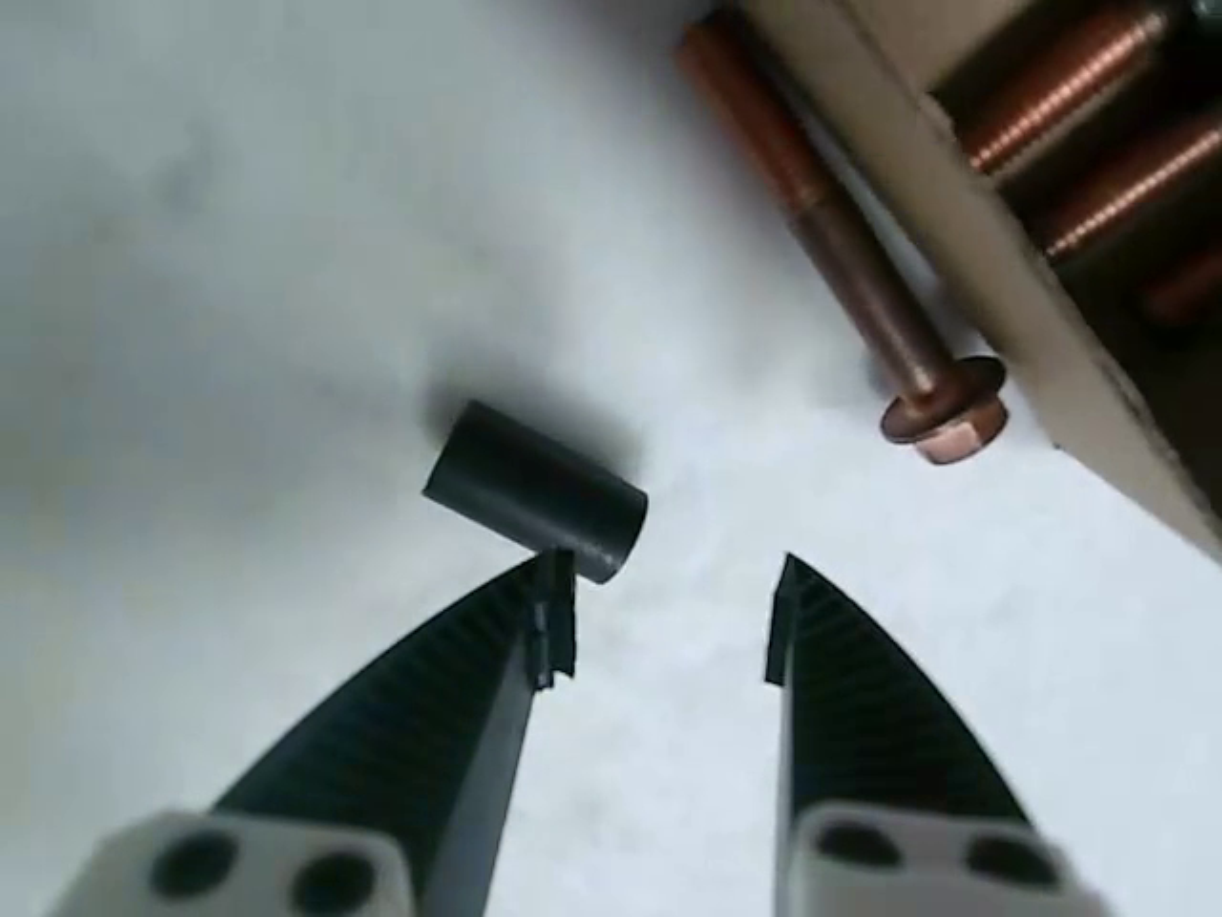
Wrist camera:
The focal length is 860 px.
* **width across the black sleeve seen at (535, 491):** 0.017 metres.
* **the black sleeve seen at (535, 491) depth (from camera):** 0.132 metres.
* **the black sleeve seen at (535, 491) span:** 0.033 metres.
